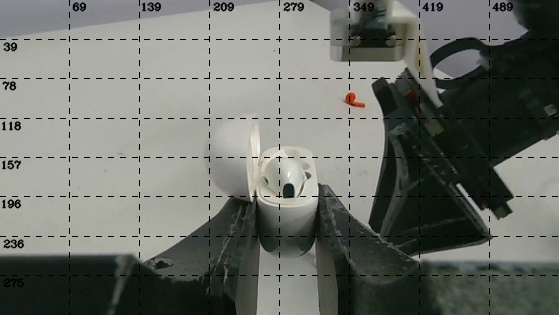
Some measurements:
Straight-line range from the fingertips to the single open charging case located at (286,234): 3.1 centimetres.
